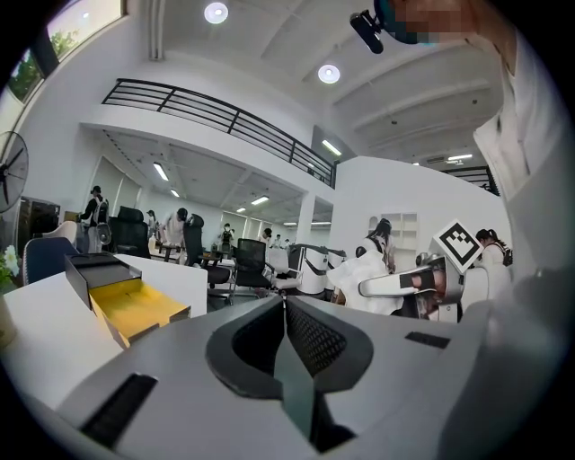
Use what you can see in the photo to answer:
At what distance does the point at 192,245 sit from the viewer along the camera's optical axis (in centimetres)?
142.6

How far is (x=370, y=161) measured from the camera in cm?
282.2

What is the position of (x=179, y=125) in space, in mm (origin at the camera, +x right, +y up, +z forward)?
(-1784, 1787, 1608)

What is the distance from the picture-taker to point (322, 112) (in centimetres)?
349.7

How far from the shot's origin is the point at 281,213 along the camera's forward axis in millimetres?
5422

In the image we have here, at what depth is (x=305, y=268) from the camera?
2.291m

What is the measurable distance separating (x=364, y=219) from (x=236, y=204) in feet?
15.495

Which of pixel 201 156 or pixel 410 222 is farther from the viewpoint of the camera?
pixel 201 156

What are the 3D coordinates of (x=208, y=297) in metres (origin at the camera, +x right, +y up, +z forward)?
(-0.989, -0.893, 1.542)

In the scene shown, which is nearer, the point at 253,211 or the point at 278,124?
the point at 278,124

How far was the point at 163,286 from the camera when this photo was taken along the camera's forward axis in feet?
1.398

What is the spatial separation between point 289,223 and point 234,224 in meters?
2.323

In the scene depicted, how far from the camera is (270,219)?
568.4 centimetres

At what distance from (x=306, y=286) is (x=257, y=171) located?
93.19 inches

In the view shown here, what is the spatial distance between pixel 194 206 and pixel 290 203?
4080 mm

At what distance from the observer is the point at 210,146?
195.5 centimetres

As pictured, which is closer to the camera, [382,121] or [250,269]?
[250,269]
